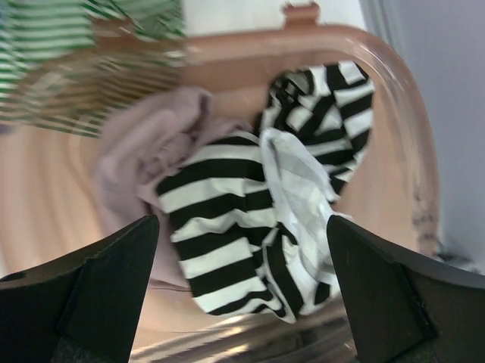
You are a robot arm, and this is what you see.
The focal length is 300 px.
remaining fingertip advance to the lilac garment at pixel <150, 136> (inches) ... 6
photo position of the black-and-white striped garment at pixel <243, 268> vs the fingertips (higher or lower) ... lower
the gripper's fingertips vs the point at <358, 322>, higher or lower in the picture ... higher
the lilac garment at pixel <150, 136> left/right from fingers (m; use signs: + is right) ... -0.10
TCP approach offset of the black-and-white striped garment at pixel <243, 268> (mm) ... 42
